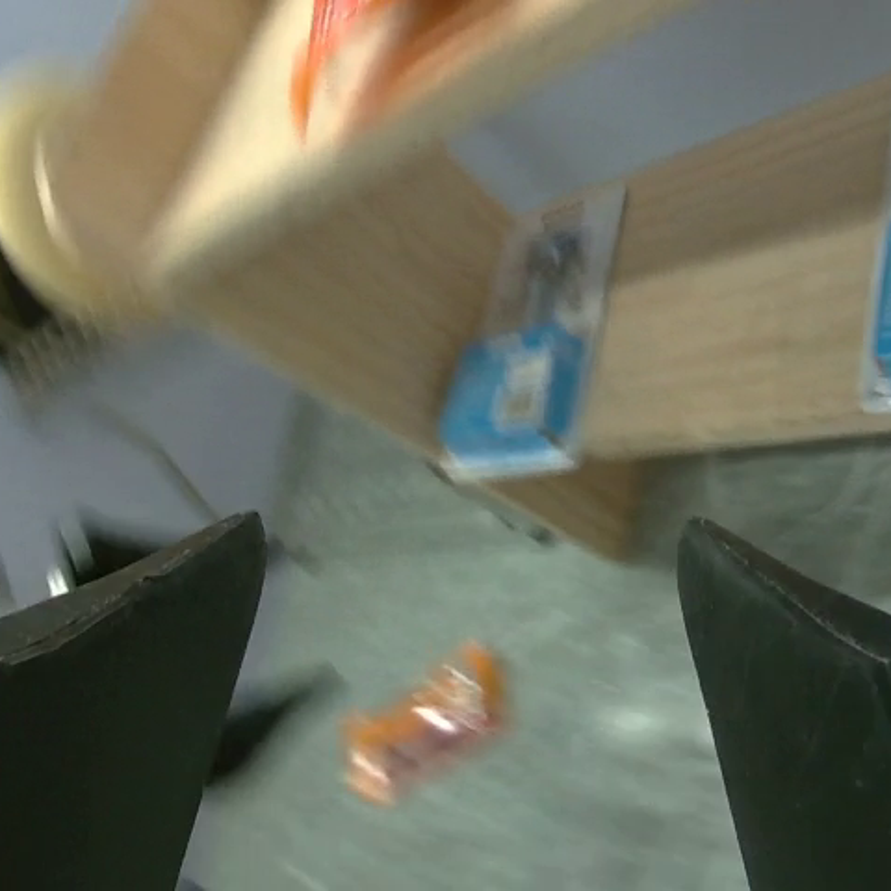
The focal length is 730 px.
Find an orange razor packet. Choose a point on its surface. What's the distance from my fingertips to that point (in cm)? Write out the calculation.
Where the fingertips would meet: pixel (465, 532), depth ≈ 14.9 cm
Orange razor packet: pixel (396, 747), depth ≈ 66.5 cm
Ahead = object depth − fingertip depth = 66.5 − 14.9 = 51.6 cm
Right of the fingertips ≈ -8.1 cm
Down from the fingertips ≈ 26.1 cm
Distance = √(ahead² + right² + down²) = √(51.6² + (-8.1)² + 26.1²) = 58.4 cm
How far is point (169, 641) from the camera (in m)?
0.108
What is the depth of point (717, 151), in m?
0.428
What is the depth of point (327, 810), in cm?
70.9
